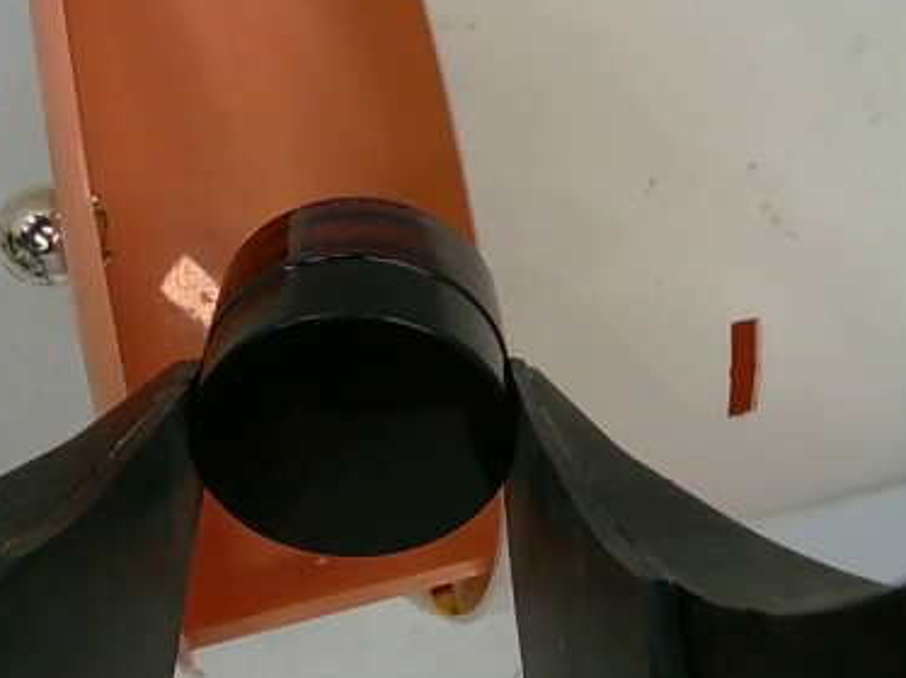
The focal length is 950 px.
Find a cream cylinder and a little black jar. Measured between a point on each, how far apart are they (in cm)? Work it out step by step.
Cream cylinder: at (761, 98), depth ≈ 19.7 cm
Little black jar: at (352, 415), depth ≈ 13.2 cm
Offset in the image plane ≈ 10.0 cm
Depth offset = 19.7 − 13.2 = 6.5 cm
Straight-line distance = √(offset in the image plane² + depth offset²) = √(10.0² + 6.5²) = 11.9 cm
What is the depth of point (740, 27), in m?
0.199
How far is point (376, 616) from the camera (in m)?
0.415
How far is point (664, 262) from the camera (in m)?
0.190
